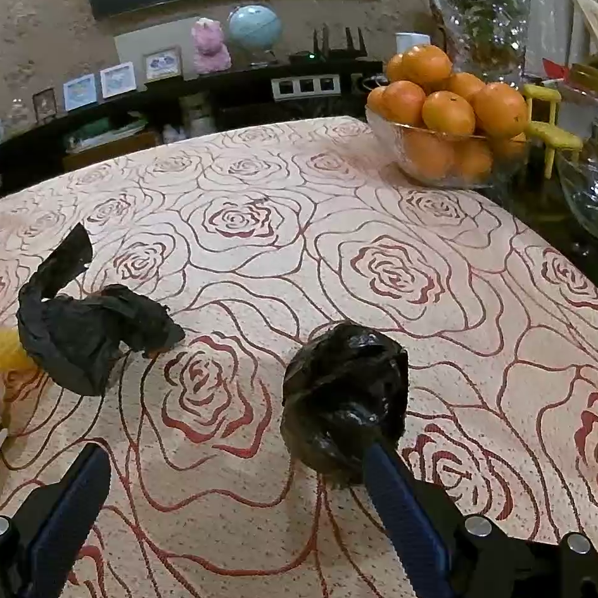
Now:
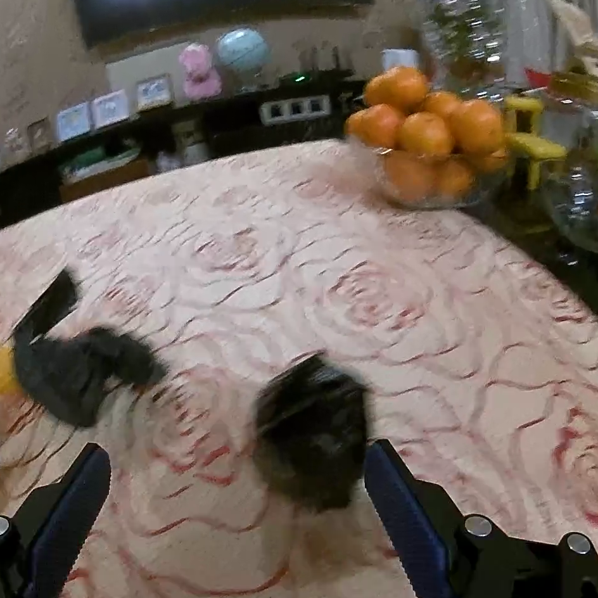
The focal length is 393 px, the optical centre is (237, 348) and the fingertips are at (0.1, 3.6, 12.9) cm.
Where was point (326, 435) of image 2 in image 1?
[361, 406]
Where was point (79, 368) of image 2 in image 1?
[90, 330]
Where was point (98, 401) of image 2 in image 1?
[108, 367]
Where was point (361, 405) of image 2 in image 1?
[403, 373]
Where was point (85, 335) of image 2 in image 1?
[96, 297]
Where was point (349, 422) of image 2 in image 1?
[387, 391]
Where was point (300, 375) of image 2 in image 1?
[335, 342]
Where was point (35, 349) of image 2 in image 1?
[43, 310]
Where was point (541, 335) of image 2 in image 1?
[561, 319]
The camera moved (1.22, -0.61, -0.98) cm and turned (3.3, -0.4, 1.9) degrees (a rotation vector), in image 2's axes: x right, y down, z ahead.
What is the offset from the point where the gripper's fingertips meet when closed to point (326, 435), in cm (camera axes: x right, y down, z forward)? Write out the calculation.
Match in image 1: (361, 406)
Lens distortion: small
Without the rotation = (361, 406) rotated by (-3.3, 0.4, -1.9) degrees = (368, 425)
Disparity in x = 368 − 326 = 42 px
Pixels from centre = 368 − 237 = 131 px
Depth = (focal length × move right − pixels from centre × move ahead) ÷ disparity = (393 × 1.22 − 131 × (-0.98)) ÷ 42 = (479.46 − (-128.38)) ÷ 42 = 607.84 ÷ 42 = 14.5 cm
Right of the camera = (x − centre x) × depth ÷ focal length = (326 − 237) × 14.5 ÷ 393 = 3.3 cm
Down from the camera = (y − centre y) × depth ÷ focal length = (435 − 348) × 14.5 ÷ 393 = 3.2 cm
Offset = (right, down, depth) − fingertips = (3.3, 3.2, 14.5) − (0.1, 3.6, 12.9) = (3.2, -0.4, 1.6) cm
Between the fingers? no
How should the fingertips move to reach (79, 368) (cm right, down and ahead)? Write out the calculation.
Match in image 1: (90, 330)
Lens distortion: too large to triangulate
Depth by eye ≈ 19.2 cm
Right of the camera ≈ -8.2 cm
Down from the camera ≈ 1.0 cm
Offset = (right, down, depth) − fingertips = (-8.2, 1.0, 19.2) − (0.1, 3.6, 12.9) = (-8.3, -2.6, 6.3) cm
Between the fingers? no
